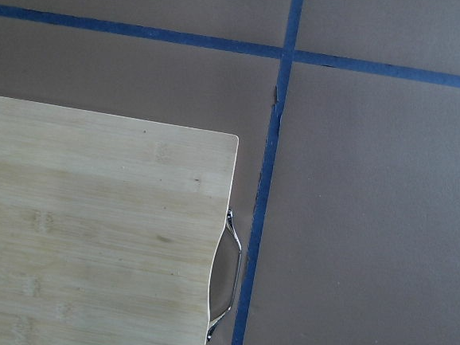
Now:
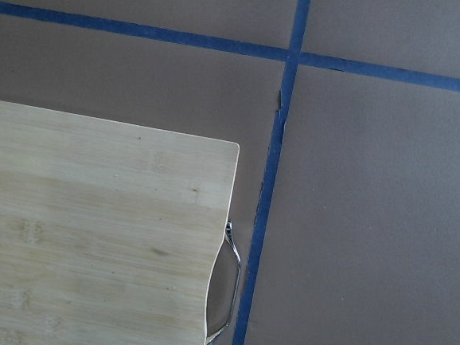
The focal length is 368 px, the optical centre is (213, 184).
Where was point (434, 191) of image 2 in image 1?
[423, 179]
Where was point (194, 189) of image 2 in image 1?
[196, 179]
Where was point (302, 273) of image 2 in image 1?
[299, 259]
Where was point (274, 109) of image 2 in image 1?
[271, 103]
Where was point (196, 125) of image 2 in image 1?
[198, 119]
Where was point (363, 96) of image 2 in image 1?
[354, 90]
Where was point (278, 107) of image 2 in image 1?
[275, 102]
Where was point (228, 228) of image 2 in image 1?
[229, 215]
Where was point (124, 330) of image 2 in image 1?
[131, 315]
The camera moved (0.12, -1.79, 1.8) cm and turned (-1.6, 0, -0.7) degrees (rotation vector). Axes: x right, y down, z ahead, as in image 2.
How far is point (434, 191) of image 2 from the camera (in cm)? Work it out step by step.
Match in image 1: (423, 179)
Lens distortion: small
With the camera's turn undone = (423, 179) rotated by (1.6, 0, 0.7) degrees = (423, 171)
Disparity in y = 171 - 191 = -20 px
Pixels from centre = 171 - 184 = -13 px
Depth = (focal length * move down - pixels from centre * move ahead) / disparity = (368 * (-1.79) - (-13) * 1.8) / (-20) = (-658.72 - (-23.4)) / (-20) = -635.32 / (-20) = 31.8 cm
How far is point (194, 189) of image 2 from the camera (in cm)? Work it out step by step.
Match in image 1: (196, 179)
Lens distortion: small
With the camera's turn undone = (196, 179) rotated by (1.6, 0, 0.7) degrees = (196, 169)
Disparity in y = 169 - 189 = -20 px
Pixels from centre = 169 - 184 = -15 px
Depth = (focal length * move down - pixels from centre * move ahead) / disparity = (368 * (-1.79) - (-15) * 1.8) / (-20) = (-658.72 - (-27)) / (-20) = -631.72 / (-20) = 31.6 cm
